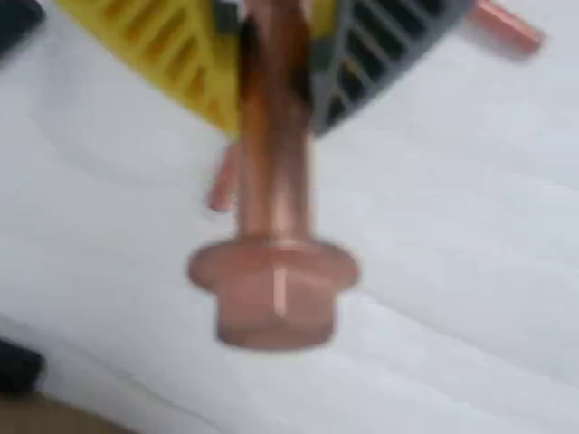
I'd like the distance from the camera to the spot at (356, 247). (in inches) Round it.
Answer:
It's about 12 inches away.
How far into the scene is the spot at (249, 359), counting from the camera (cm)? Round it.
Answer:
The camera is 30 centimeters from the spot at (249, 359).
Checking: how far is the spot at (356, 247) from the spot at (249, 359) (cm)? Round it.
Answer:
Just about 11 centimeters.
